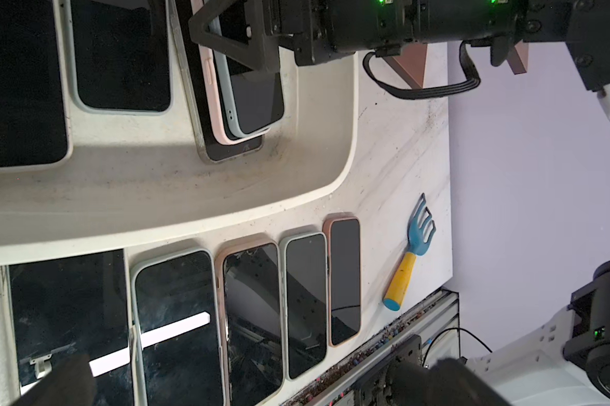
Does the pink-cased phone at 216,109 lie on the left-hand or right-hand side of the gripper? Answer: left
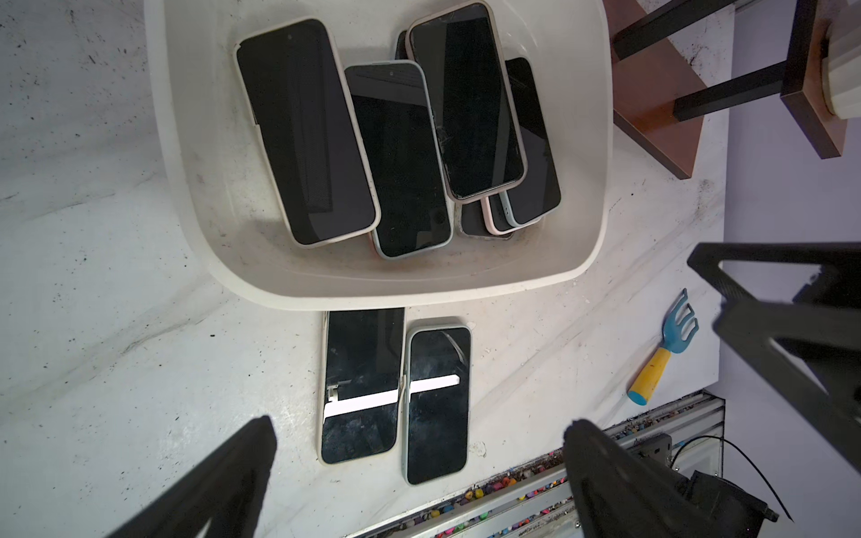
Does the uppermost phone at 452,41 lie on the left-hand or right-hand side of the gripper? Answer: right
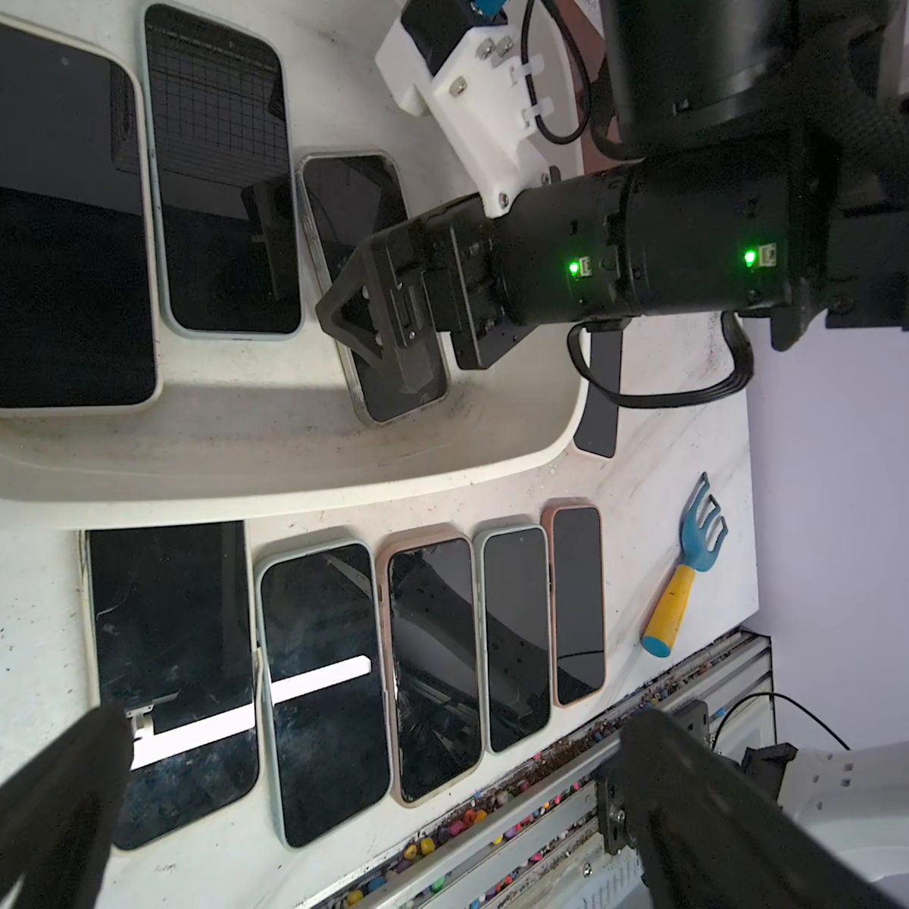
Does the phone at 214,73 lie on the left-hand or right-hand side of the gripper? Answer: left
